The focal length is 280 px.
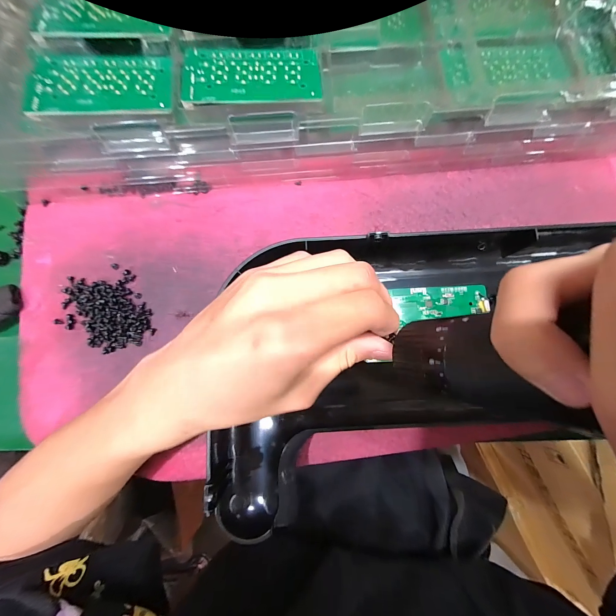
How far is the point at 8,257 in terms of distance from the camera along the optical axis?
249 mm

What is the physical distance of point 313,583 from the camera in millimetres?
233

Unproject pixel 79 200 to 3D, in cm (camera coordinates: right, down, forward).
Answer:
(-21.0, -9.9, 25.5)

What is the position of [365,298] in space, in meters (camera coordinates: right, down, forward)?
(0.025, -0.004, 0.119)

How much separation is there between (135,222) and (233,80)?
14.5 cm

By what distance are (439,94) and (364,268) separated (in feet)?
0.694

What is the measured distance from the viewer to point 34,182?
246 mm

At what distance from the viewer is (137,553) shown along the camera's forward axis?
0.826 feet

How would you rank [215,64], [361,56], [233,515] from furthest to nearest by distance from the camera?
1. [361,56]
2. [215,64]
3. [233,515]

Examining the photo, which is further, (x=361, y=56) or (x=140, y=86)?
(x=361, y=56)

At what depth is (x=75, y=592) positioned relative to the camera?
20.2 cm

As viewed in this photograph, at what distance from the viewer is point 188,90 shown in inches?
8.13

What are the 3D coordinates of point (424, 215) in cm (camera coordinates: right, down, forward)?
(10.9, -8.7, 25.9)

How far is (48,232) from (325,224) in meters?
0.249

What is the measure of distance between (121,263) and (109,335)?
6.4 cm

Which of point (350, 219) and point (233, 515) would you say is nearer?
point (233, 515)

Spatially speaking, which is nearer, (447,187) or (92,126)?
(92,126)

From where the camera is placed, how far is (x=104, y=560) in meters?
0.223

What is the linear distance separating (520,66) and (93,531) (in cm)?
122.2

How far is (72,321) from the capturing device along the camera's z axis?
0.236 m

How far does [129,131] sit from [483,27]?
0.315 meters

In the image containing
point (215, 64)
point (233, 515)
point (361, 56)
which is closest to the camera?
point (233, 515)

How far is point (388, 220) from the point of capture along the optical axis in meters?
0.255
